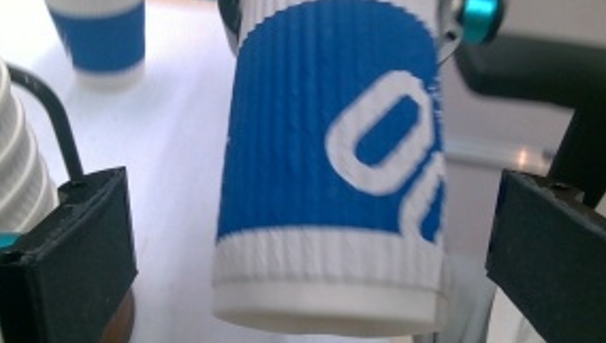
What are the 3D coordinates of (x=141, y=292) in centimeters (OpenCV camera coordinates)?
(-8.9, 6.7, 24.7)

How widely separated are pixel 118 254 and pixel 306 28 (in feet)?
0.21

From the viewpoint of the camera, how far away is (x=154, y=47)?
0.42 m

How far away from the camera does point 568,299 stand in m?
0.09

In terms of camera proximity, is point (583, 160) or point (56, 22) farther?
point (583, 160)

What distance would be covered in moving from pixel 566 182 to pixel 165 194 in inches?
14.34

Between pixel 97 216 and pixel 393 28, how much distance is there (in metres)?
0.07

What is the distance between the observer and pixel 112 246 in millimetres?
90

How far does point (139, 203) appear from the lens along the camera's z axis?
0.29 m

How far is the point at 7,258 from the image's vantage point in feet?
0.21

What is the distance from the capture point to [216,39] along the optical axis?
0.45 meters

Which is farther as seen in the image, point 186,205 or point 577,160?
point 577,160

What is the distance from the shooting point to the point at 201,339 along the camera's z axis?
9.14 inches

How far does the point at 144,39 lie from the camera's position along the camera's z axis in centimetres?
36.9

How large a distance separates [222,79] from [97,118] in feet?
0.36

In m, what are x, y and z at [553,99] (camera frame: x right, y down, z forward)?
(0.189, -0.055, 0.367)

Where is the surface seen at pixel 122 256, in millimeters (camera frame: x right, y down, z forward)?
(-38, 18, 94)

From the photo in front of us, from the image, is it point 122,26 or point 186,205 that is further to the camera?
point 122,26

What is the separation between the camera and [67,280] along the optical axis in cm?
7.2

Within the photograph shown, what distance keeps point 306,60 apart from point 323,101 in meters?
0.01

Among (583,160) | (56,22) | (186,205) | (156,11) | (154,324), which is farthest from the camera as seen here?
(156,11)

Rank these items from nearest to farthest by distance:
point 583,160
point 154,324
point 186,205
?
point 154,324
point 186,205
point 583,160

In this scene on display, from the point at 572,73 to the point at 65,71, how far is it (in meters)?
0.41
